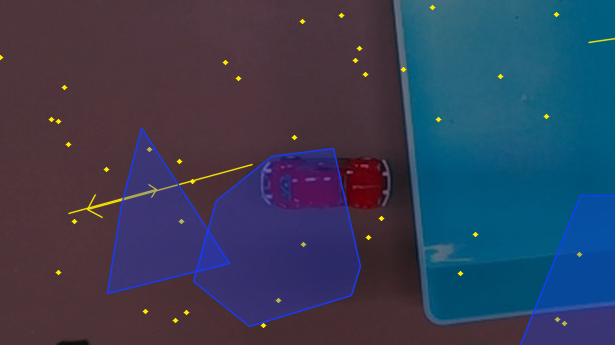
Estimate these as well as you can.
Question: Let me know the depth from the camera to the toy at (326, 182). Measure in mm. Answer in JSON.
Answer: {"value_mm": 536}

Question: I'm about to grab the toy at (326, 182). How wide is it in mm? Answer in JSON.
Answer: {"value_mm": 42}

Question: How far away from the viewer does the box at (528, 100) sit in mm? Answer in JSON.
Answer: {"value_mm": 563}

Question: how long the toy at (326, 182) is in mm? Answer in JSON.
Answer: {"value_mm": 115}

